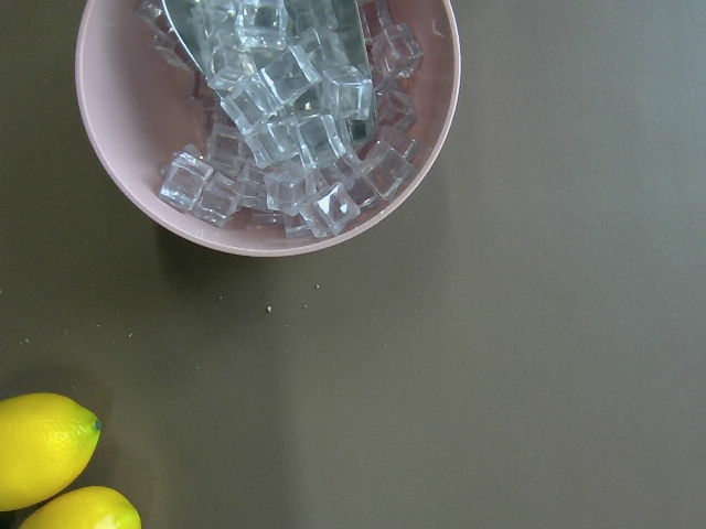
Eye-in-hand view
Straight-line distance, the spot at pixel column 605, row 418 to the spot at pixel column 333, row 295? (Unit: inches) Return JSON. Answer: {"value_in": 8.1}
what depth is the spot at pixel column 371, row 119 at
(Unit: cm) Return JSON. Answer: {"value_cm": 27.7}
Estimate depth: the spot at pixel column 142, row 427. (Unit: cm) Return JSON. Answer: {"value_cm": 35.7}
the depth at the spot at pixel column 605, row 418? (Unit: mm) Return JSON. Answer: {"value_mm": 354}
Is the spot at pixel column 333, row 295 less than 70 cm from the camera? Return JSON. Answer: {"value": true}
